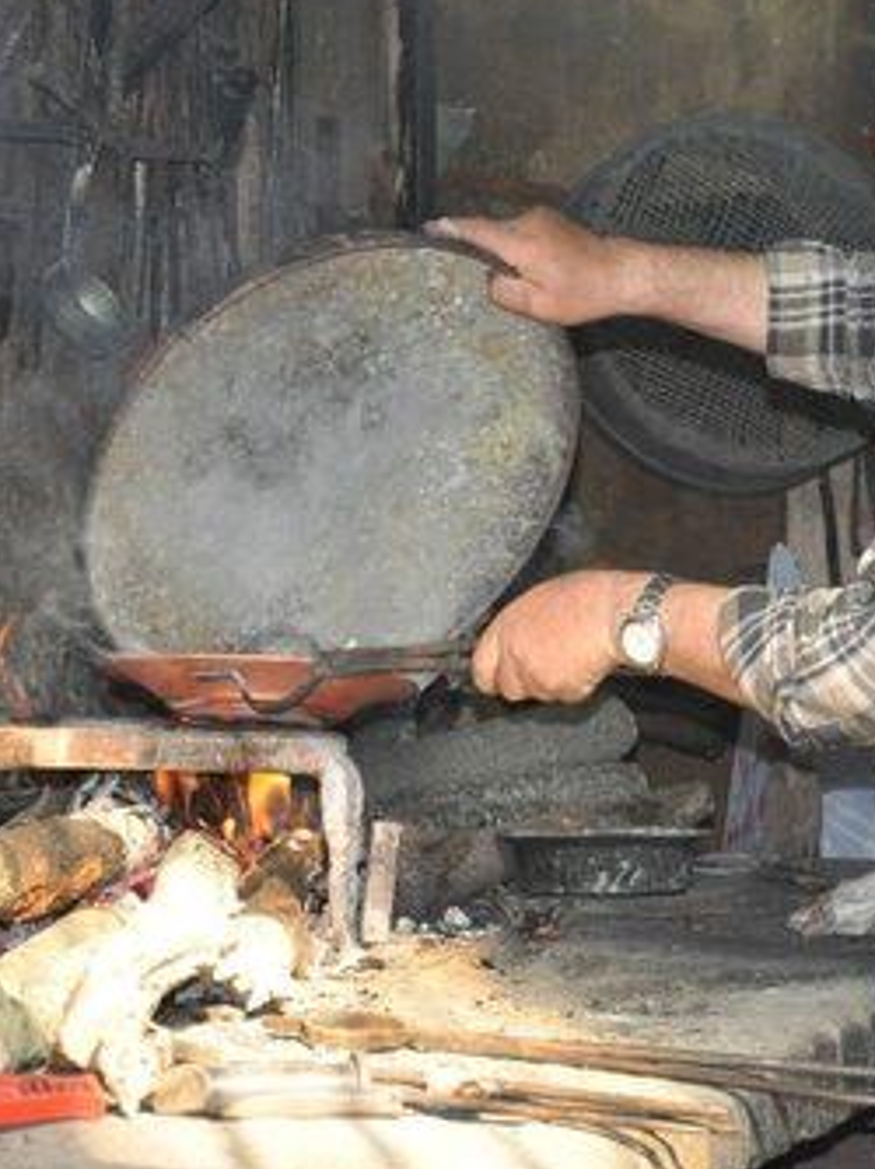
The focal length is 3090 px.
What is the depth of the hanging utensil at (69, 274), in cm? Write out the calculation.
Edges: (73, 167), (107, 355)
Physical span ≈ 29.8 cm
Span in pixels = √((107 - 73)² + (355 - 167)²) = 191 px
Distance = focal length × physical span / span in pixels = 3090 × 29.8 / 191 = 482.1 cm
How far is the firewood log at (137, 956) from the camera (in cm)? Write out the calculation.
Edges: (216, 841), (92, 1074)
Physical span ≈ 30.1 cm
Span in pixels = √((216 - 92)² + (1074 - 841)²) = 264 px
Distance = focal length × physical span / span in pixels = 3090 × 30.1 / 264 = 352.3 cm
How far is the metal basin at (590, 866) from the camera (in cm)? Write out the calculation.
Edges: (507, 859), (701, 854)
Physical span ≈ 31.0 cm
Span in pixels = √((701 - 507)² + (859 - 854)²) = 194 px
Distance = focal length × physical span / span in pixels = 3090 × 31.0 / 194 = 493.8 cm
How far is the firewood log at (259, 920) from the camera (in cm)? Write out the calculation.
Edges: (310, 831), (245, 1011)
Physical span ≈ 24.5 cm
Span in pixels = √((310 - 245)² + (1011 - 831)²) = 191 px
Distance = focal length × physical span / span in pixels = 3090 × 24.5 / 191 = 396.4 cm
